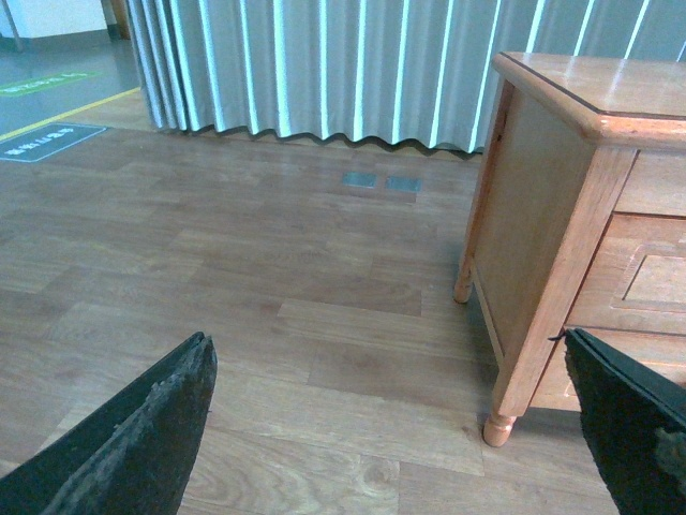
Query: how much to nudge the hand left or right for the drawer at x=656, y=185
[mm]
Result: 285 mm right
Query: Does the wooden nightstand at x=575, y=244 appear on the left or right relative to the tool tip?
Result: right
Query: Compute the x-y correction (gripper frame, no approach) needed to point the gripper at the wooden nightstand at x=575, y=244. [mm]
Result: 231 mm right / 135 mm down
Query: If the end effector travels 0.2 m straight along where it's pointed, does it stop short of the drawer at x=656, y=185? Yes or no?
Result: yes
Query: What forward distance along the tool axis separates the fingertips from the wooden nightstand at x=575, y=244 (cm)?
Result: 31.2 cm
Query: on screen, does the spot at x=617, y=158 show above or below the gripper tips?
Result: above
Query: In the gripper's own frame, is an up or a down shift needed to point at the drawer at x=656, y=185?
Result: down
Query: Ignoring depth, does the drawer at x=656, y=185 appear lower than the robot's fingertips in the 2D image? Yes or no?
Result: no
